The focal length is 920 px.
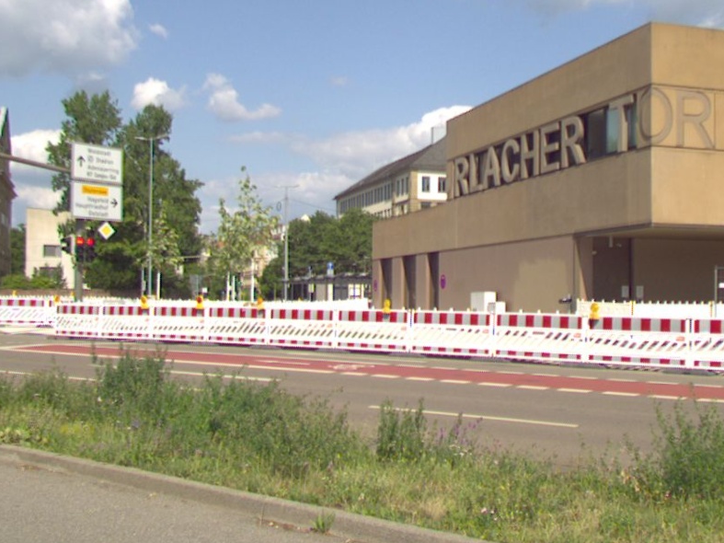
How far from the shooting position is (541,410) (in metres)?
11.9

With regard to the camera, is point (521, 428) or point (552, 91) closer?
point (521, 428)

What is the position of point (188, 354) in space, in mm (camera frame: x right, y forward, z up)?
(-4067, 21693, -1895)

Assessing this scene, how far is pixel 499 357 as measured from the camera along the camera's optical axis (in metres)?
19.8

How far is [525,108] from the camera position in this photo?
2745cm

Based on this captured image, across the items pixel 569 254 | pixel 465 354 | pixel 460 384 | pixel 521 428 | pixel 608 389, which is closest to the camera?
pixel 521 428

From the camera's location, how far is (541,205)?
26.4 metres

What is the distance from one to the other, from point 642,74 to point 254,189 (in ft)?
52.6

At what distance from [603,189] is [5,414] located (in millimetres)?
17687

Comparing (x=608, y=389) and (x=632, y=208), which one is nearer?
(x=608, y=389)

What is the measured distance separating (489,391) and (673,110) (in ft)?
36.2

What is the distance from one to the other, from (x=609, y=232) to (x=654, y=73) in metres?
3.94

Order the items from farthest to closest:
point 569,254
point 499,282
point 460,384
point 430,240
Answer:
point 430,240 → point 499,282 → point 569,254 → point 460,384

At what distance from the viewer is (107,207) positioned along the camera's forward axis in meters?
30.3

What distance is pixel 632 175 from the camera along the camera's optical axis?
2202 cm

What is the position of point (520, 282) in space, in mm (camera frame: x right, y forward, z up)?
(4842, 27748, -299)

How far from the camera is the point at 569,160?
25.5 meters

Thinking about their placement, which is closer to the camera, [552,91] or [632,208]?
[632,208]

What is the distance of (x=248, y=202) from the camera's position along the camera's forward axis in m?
33.5

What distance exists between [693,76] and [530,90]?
614 centimetres

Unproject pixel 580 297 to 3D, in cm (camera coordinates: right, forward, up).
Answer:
(595, 2471, -70)

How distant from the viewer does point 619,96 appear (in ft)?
74.1

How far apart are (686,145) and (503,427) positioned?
13667mm
